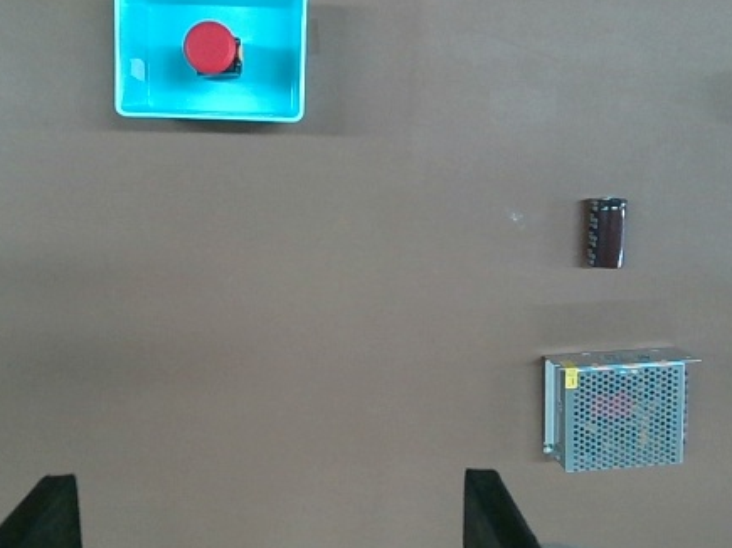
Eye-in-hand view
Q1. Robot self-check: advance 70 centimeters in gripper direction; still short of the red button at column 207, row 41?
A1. no

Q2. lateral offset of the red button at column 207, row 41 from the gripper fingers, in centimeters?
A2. left 7.1 centimeters

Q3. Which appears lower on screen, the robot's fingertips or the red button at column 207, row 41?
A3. the robot's fingertips

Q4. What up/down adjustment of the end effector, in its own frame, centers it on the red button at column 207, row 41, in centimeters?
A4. up 18.2 centimeters

